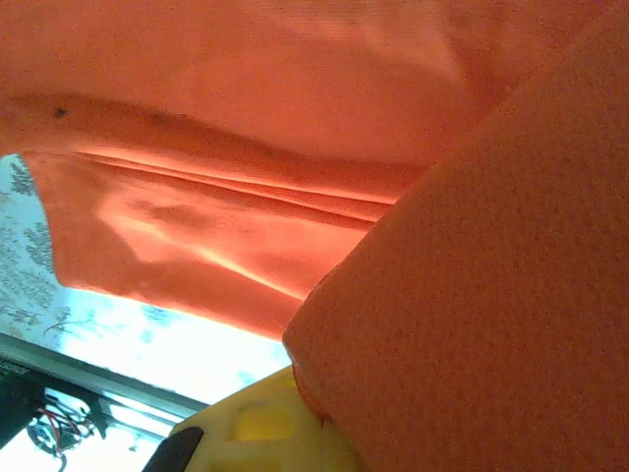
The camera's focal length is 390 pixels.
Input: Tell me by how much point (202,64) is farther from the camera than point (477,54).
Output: Estimated 3.3 centimeters.
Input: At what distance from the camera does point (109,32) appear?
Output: It's about 17.2 centimeters away.
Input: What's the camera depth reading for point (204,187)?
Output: I'd say 18.9 centimeters.
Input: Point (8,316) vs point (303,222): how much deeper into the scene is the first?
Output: by 14.7 centimeters
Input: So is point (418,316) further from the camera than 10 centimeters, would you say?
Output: no
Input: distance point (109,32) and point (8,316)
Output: My estimate is 28.4 centimeters.
